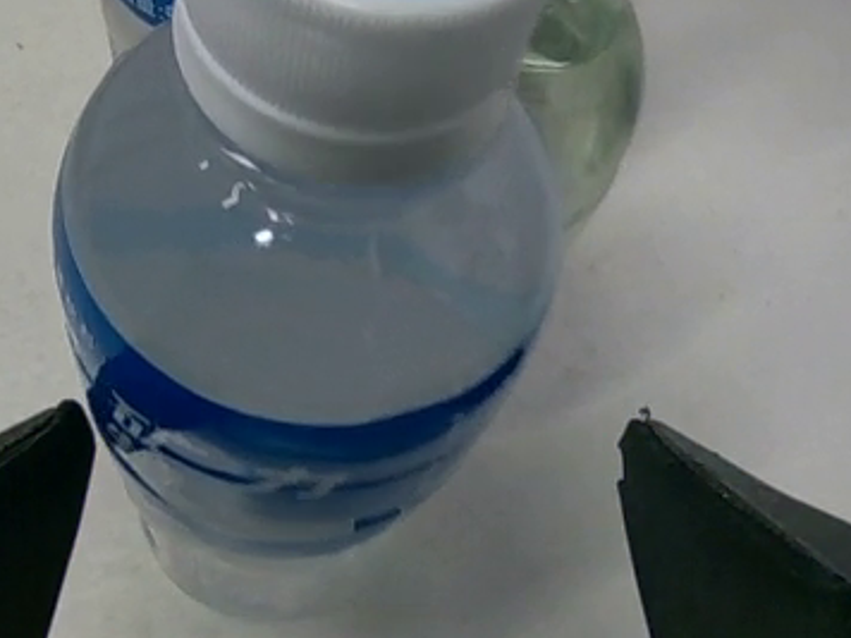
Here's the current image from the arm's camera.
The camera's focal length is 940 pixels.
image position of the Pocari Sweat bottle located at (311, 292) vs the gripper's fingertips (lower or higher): Higher.
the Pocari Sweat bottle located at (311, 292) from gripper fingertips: 6.2 centimetres.
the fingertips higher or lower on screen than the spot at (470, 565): Higher.
